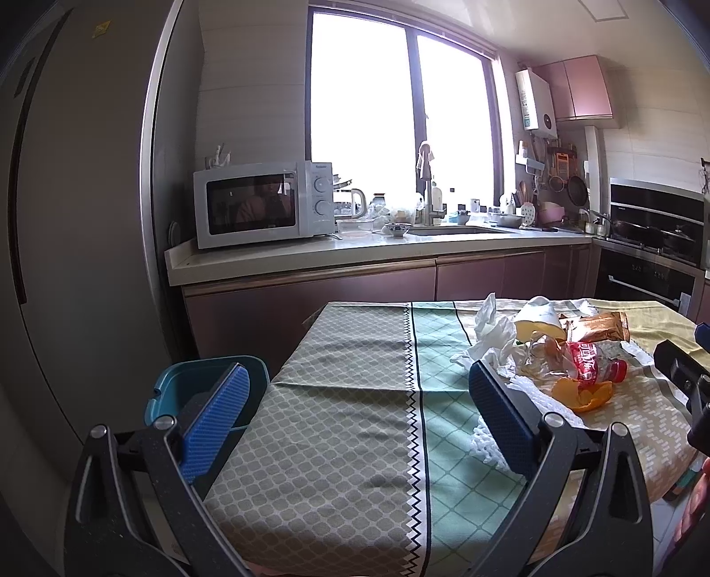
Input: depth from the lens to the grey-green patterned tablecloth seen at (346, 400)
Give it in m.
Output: around 0.276 m
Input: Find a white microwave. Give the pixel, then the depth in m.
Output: (262, 204), 0.788 m
